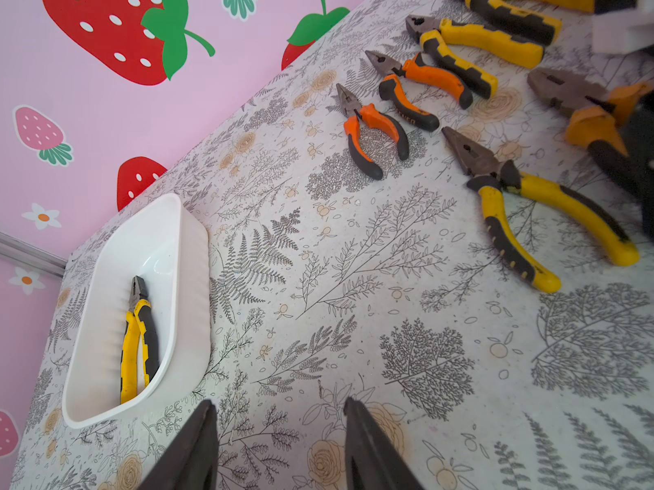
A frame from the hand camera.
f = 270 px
Q: If only the right half of the picture were blacked out, would the white storage box at (156, 247) be mostly blacked out too?
A: yes B: no
A: B: no
Q: If a robot wrongly reported which side of the yellow-handled pliers at (494, 176) the yellow-and-black pliers at (140, 325) is on, what did it report, left or right?
A: left B: right
A: B: right
Q: Of the yellow-and-black pliers at (140, 325) or the yellow-handled pliers at (494, 176), which one would someone be wrong to call the one on the right in this photo?
A: the yellow-and-black pliers B: the yellow-handled pliers
A: A: the yellow-and-black pliers
